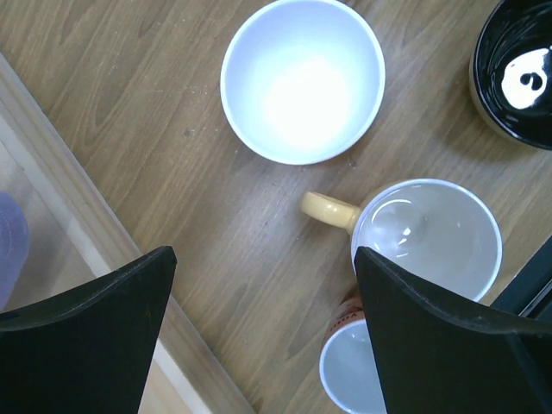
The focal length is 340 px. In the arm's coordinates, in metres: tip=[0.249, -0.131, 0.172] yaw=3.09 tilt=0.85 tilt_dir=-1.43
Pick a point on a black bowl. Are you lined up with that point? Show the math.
Black bowl: at (511, 66)
Spot straight below the gripper: (307, 224)
Gap right in the picture ≈ 0.153 m
Gap up in the picture ≈ 0.120 m
Picture right, in the arm's axes = (cos(yaw), sin(yaw)) = (cos(3.09), sin(3.09)) = (-0.999, 0.052)
Picture up, in the arm's axes = (-sin(yaw), cos(yaw)) = (-0.052, -0.999)
Move = gap right × picture right + gap up × picture up = 0.153 × (-0.999, 0.052) + 0.120 × (-0.052, -0.999) = (-0.159, -0.112) m
Goal = tip + move = (0.249, -0.131) + (-0.159, -0.112) = (0.090, -0.243) m
Length of the move = √((-0.159)² + (-0.112)²) = 0.194 m
Lined up (within 0.02 m)? 0.194 ≥ 0.02, so no
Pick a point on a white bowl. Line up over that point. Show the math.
White bowl: at (304, 73)
Spot straight below the gripper: (307, 224)
Gap right in the picture ≈ 0.000 m
Gap up in the picture ≈ 0.125 m
Picture right, in the arm's axes = (cos(yaw), sin(yaw)) = (cos(3.09), sin(3.09)) = (-0.999, 0.052)
Picture up, in the arm's axes = (-sin(yaw), cos(yaw)) = (-0.052, -0.999)
Move = gap right × picture right + gap up × picture up = 0.000 × (-0.999, 0.052) + 0.125 × (-0.052, -0.999) = (-0.006, -0.125) m
Goal = tip + move = (0.249, -0.131) + (-0.006, -0.125) = (0.243, -0.256) m
Length of the move = √((-0.006)² + (-0.125)²) = 0.125 m
Lined up before moving (within 0.02 m)? 0.125 ≥ 0.02, so no
